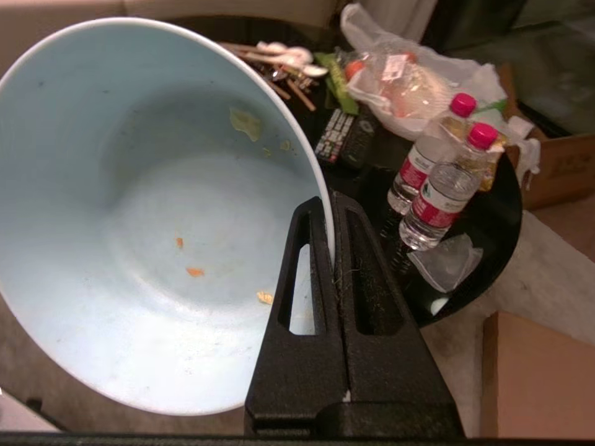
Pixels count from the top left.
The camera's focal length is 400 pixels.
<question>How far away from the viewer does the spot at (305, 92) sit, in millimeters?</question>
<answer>870</answer>
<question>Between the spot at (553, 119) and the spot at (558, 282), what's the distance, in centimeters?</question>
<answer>79.7</answer>
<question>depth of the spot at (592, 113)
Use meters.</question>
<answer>1.539</answer>
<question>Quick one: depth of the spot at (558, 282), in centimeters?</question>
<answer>122.5</answer>
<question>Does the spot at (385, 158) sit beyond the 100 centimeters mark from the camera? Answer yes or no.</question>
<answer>No.</answer>
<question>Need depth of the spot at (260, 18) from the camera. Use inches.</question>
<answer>42.9</answer>
